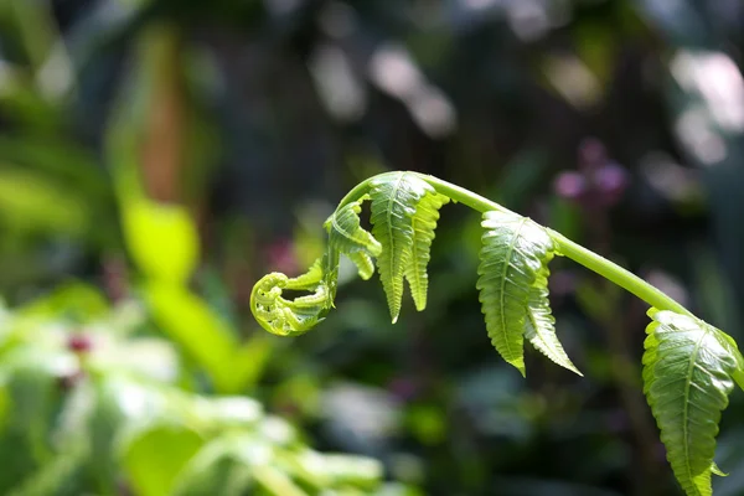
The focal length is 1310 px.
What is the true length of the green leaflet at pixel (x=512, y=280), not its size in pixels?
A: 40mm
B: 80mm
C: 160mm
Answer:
A
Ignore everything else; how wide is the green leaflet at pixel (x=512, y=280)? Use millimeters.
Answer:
17mm
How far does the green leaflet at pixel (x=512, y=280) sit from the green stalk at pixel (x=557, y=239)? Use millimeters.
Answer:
17mm
